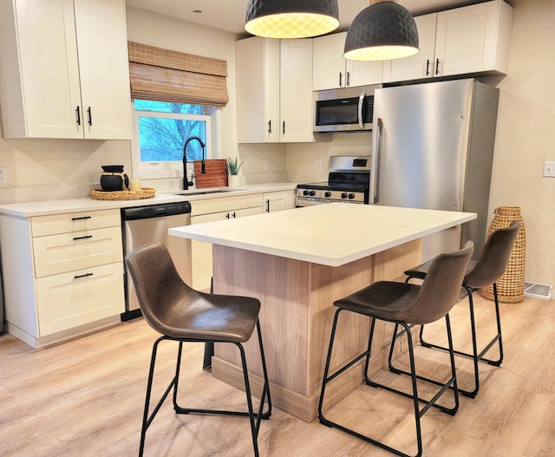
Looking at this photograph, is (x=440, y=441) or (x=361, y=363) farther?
(x=361, y=363)

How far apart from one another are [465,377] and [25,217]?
106 inches

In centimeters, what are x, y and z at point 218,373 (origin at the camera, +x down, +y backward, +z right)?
(79, -241, -32)

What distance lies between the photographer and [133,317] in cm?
331

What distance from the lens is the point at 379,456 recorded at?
181 cm

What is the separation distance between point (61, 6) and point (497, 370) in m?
3.50

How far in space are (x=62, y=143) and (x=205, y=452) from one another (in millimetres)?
2516

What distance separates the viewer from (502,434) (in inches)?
76.9

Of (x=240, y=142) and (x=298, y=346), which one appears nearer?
(x=298, y=346)

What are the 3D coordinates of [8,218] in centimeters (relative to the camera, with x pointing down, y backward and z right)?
(-7, -284, -172)

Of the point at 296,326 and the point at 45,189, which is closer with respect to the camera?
the point at 296,326

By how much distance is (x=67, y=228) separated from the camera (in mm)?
2832

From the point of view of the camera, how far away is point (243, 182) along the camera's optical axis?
15.9 feet

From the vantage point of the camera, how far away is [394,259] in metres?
2.56

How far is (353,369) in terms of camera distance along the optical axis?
2.31m

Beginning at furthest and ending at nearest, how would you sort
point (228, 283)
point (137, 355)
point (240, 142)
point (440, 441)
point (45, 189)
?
point (240, 142) > point (45, 189) > point (137, 355) > point (228, 283) > point (440, 441)

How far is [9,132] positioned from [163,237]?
1.23 metres

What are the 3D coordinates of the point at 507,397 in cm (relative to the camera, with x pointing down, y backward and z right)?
(85, -224, 116)

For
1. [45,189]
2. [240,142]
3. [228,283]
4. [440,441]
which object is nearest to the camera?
[440,441]

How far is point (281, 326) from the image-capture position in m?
2.07

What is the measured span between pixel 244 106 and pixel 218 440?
3.46 metres

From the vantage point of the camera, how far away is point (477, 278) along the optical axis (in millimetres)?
2193

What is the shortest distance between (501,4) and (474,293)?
2343 millimetres
